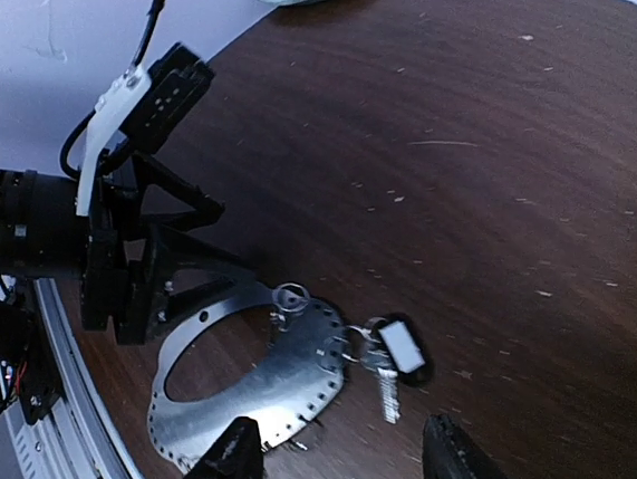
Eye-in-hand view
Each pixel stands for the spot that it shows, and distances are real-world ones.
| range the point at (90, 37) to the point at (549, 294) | 58.0 centimeters |
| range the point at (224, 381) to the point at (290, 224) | 12.5 centimeters |
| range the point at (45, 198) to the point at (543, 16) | 47.4 centimeters |
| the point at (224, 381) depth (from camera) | 24.4 centimeters |
